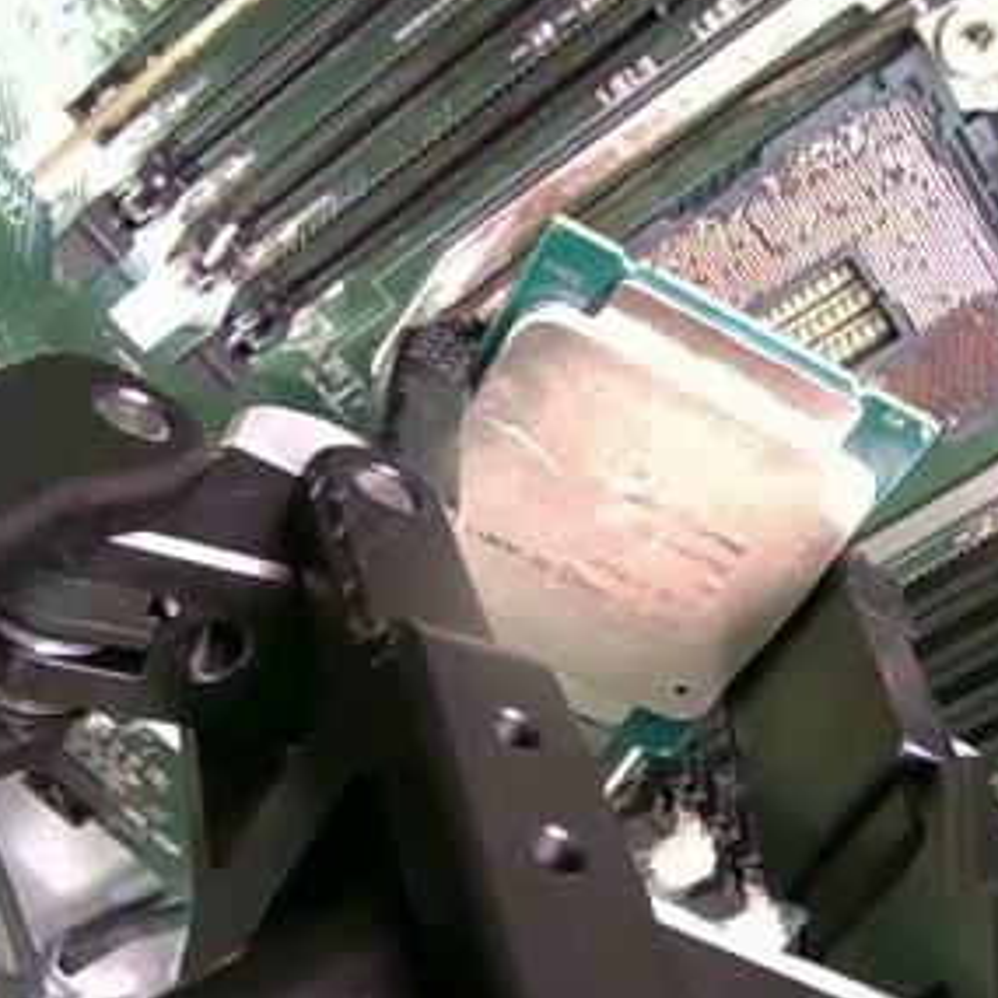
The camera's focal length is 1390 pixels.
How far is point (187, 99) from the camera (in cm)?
16.9
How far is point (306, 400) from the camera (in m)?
0.193
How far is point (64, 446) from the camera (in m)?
0.102
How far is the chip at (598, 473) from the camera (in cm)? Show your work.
Physical size ≈ 4.1 cm
Opposite edges: (467, 399), (805, 590)
Apparent size = √((805 − 467)² + (590 − 399)²) = 388 px
Distance = focal length × physical size ÷ apparent size = 1390 × 4.1 ÷ 388 = 14.7 cm
